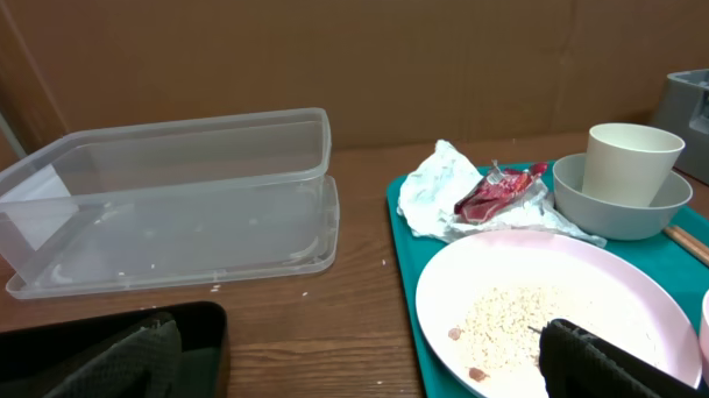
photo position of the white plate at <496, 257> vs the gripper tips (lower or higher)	higher
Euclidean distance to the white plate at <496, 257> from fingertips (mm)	271
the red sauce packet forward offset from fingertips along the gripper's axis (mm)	310
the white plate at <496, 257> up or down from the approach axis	down
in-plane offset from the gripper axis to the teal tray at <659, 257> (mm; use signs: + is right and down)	(268, 123)
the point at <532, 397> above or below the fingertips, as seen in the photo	below
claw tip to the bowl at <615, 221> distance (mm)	342
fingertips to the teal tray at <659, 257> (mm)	362
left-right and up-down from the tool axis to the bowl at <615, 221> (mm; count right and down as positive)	(233, 97)
